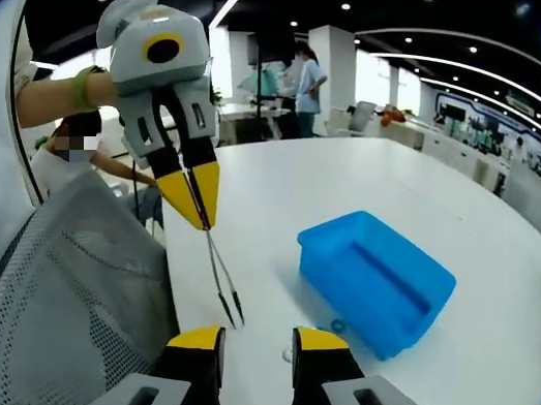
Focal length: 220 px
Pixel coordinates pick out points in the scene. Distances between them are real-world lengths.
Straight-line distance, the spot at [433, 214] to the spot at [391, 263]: 10.3 in.
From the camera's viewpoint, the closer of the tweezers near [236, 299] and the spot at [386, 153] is the tweezers near [236, 299].
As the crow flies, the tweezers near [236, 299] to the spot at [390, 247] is 7.9 in.
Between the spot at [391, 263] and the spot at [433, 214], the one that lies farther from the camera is the spot at [433, 214].
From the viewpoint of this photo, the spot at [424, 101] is 174.2 in away.
